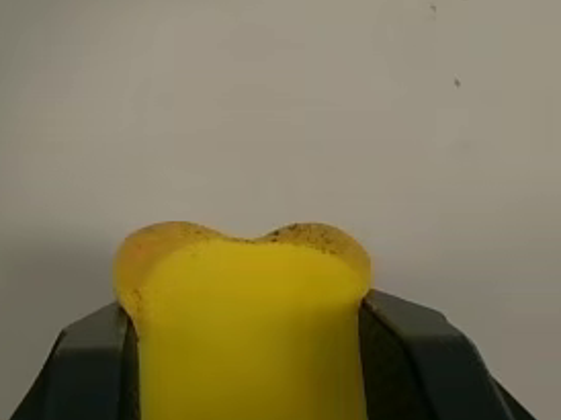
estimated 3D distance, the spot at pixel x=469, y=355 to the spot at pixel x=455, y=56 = 72 mm
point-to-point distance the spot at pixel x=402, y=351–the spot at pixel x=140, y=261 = 33 mm
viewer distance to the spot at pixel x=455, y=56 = 142 mm
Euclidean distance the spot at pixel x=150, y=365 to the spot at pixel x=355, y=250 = 35 mm
